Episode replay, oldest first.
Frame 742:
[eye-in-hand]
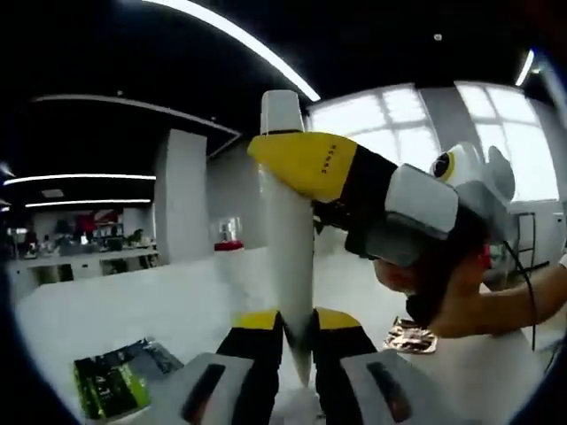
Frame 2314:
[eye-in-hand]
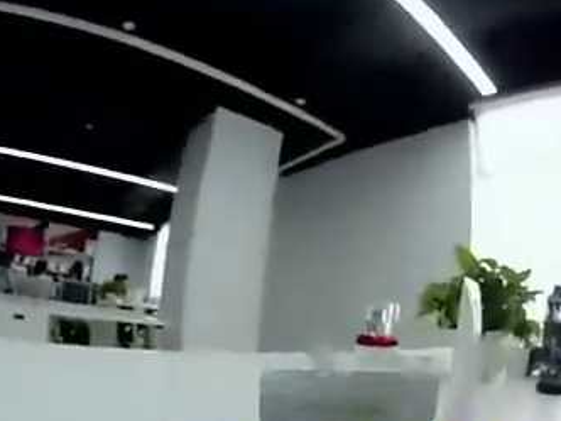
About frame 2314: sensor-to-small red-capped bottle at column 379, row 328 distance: 34.1 cm.
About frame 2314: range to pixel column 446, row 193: 251.6 cm.
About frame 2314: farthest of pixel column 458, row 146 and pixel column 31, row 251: Pixel column 31, row 251.
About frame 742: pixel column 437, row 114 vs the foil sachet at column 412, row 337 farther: Pixel column 437, row 114.
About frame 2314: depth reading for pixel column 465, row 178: 242.2 cm.
